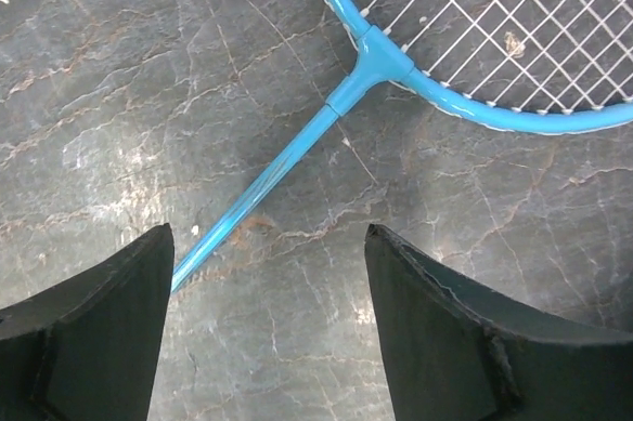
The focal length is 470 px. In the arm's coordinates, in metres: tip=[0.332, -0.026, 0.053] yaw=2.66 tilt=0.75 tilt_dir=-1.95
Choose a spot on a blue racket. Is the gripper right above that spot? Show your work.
Blue racket: at (552, 23)
Going straight down, the gripper lands at: (280, 206)
Offset right in the picture ≈ 0.101 m
Offset up in the picture ≈ 0.071 m
Picture right, in the arm's axes = (cos(yaw), sin(yaw)) = (cos(2.66), sin(2.66)) = (-0.886, 0.463)
Picture up, in the arm's axes = (-sin(yaw), cos(yaw)) = (-0.463, -0.886)
Move = offset right × picture right + offset up × picture up = 0.101 × (-0.886, 0.463) + 0.071 × (-0.463, -0.886) = (-0.122, -0.016) m
Target = tip + move = (0.332, -0.026) + (-0.122, -0.016) = (0.210, -0.042) m
Distance to move = √((-0.122)² + (-0.016)²) = 0.123 m
Lined up (within 0.02 m)? 0.123 ≥ 0.02, so no
